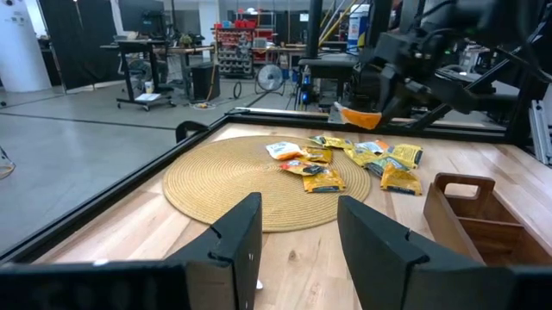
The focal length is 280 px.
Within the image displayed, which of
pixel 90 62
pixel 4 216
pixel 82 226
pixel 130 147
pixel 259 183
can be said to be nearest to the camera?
pixel 82 226

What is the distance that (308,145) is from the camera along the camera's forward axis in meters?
0.590

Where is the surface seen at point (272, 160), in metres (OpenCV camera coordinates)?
(-0.012, 0.005, 0.522)

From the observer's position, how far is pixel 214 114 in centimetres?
294.3

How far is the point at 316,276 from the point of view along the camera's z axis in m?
0.285

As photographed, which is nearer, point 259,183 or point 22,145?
point 259,183

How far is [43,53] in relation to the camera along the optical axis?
3.703 m

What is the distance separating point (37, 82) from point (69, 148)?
2.312m

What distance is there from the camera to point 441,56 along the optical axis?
352 millimetres

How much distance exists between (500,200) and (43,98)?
456.2 cm

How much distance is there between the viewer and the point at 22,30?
135.62 inches

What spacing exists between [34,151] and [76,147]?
0.963 feet

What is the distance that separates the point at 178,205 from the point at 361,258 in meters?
0.352

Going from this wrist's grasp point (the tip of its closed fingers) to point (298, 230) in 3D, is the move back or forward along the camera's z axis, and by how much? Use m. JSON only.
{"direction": "forward", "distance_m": 0.243}

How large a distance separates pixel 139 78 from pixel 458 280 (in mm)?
4139

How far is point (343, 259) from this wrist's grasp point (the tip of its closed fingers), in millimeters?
227

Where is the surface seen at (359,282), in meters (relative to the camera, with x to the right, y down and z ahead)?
(0.025, 0.039, 0.086)

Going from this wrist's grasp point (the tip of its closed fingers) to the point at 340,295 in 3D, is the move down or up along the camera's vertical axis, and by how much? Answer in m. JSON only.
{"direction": "down", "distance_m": 0.112}

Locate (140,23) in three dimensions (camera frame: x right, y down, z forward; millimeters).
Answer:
(-1795, -1743, 3591)

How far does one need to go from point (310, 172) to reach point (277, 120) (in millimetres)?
274

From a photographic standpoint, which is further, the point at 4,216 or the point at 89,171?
the point at 89,171

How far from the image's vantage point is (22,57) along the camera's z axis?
3540mm

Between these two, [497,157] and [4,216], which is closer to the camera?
[497,157]

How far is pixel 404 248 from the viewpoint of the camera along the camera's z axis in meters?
0.066

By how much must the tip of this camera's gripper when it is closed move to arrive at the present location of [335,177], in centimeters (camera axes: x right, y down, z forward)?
(8.3, 1.4, 35.2)

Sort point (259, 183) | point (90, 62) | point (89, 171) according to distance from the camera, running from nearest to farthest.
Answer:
point (259, 183) → point (89, 171) → point (90, 62)

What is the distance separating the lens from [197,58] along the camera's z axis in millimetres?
3919
